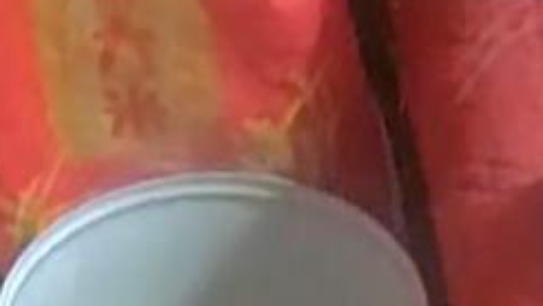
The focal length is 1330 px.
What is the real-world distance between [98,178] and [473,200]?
0.378m

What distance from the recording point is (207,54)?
96.9cm

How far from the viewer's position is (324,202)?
0.993m

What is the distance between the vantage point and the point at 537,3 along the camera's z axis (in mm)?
791

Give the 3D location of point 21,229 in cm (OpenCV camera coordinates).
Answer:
(-17.8, 5.5, 97.1)

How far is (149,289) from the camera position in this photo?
102.8 cm

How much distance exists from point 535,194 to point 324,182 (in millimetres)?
351

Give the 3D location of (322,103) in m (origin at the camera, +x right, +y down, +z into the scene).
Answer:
(0.037, -0.036, 0.976)

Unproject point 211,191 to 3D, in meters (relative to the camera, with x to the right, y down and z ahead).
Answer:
(-0.044, 0.029, 0.988)

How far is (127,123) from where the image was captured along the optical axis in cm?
97.9

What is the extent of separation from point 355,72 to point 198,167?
13.5 cm

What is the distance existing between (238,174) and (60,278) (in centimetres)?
15.0

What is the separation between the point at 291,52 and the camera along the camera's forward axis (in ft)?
3.140

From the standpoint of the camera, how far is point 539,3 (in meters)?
0.794

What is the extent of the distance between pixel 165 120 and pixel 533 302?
0.444m

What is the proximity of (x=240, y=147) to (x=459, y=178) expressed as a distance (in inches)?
11.94

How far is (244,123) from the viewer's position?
986 mm

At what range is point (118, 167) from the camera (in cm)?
98.5
